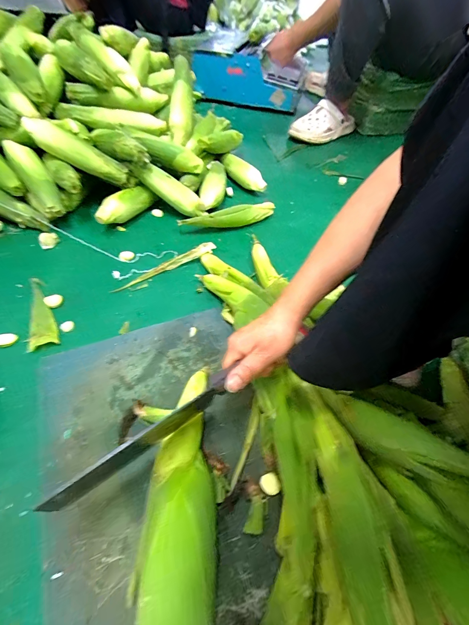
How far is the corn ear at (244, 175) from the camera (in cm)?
80.6
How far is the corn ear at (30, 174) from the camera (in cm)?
62.8
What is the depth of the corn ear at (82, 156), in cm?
63.7
